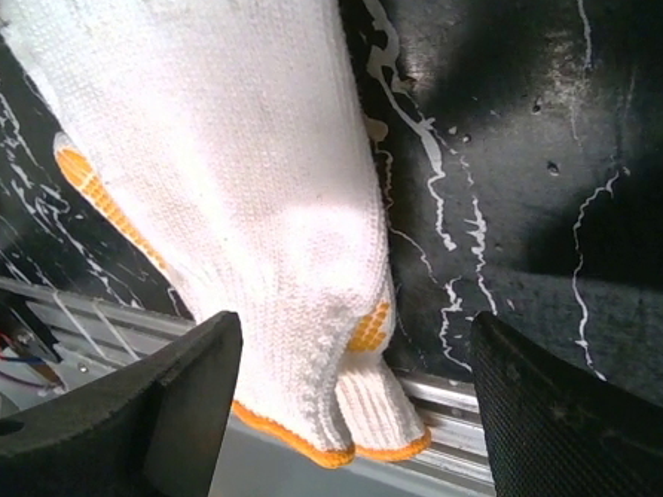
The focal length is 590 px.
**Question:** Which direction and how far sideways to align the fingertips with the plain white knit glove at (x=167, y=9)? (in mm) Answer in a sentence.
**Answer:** The side offset from the fingertips to the plain white knit glove at (x=167, y=9) works out to 45 mm to the left.

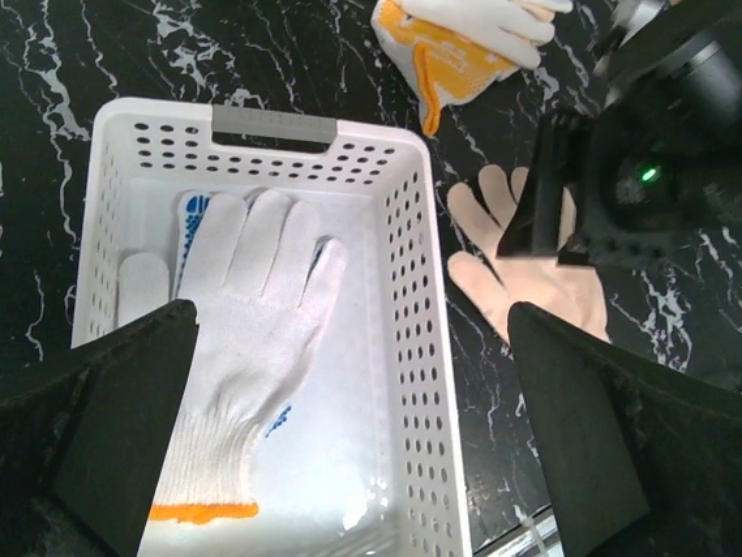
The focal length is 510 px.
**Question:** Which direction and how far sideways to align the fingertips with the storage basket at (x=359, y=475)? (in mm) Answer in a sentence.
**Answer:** The side offset from the fingertips to the storage basket works out to 4 mm to the right.

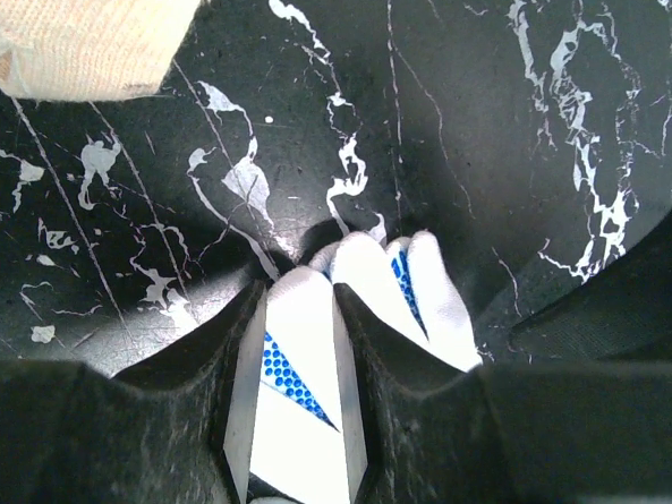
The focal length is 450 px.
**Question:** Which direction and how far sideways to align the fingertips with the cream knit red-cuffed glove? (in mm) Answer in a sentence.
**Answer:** The side offset from the fingertips to the cream knit red-cuffed glove works out to 50 mm to the left.

